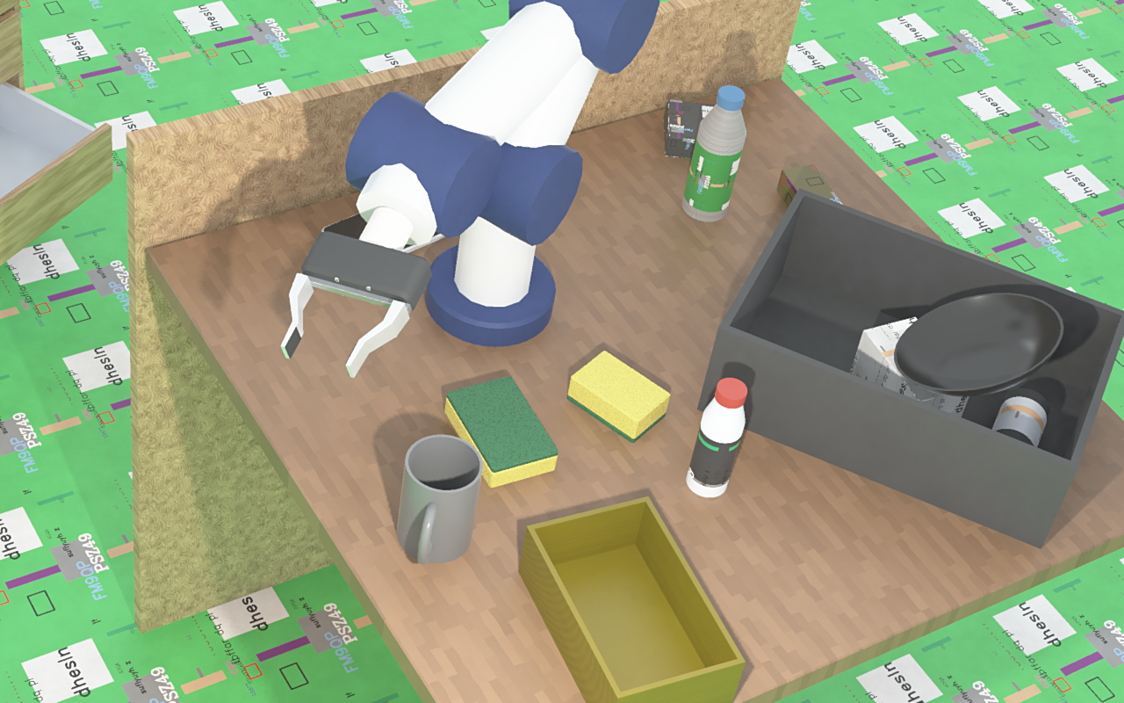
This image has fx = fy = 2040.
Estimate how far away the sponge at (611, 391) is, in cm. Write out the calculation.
True span ≈ 9.8 cm
Edge pixels: (579, 370), (657, 423)
Span in the image = sqrt((657 - 579)^2 + (423 - 370)^2) = 94 px
Depth = focal length * true span / span in the image = 2040 * 9.8 / 94 = 212.7 cm
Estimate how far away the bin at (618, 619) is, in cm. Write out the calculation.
True span ≈ 14.4 cm
Edge pixels: (559, 650), (697, 579)
Span in the image = sqrt((697 - 559)^2 + (650 - 579)^2) = 155 px
Depth = focal length * true span / span in the image = 2040 * 14.4 / 155 = 189.5 cm
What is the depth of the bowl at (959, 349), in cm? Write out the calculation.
True span ≈ 17.3 cm
Edge pixels: (895, 362), (1063, 328)
Span in the image = sqrt((1063 - 895)^2 + (362 - 328)^2) = 171 px
Depth = focal length * true span / span in the image = 2040 * 17.3 / 171 = 206.4 cm
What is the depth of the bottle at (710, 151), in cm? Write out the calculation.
True span ≈ 5.3 cm
Edge pixels: (695, 147), (740, 159)
Span in the image = sqrt((740 - 695)^2 + (159 - 147)^2) = 47 px
Depth = focal length * true span / span in the image = 2040 * 5.3 / 47 = 230.0 cm
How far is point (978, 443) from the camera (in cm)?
201.8
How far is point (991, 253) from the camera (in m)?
3.487
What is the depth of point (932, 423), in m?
2.027
